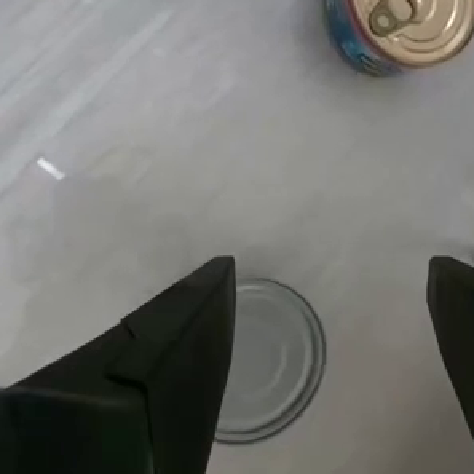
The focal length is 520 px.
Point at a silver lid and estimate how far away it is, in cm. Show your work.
Position in the image: (268, 375)
Edges: (264, 439), (286, 286)
Span in the image = √((286 − 264)² + (439 − 286)²) = 155 px
Real span ≈ 8.0 cm
Depth = focal length × real span / span in the image = 520 × 8.0 / 155 = 26.8 cm
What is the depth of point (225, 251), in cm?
29.5
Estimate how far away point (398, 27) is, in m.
0.284
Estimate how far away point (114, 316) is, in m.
0.274
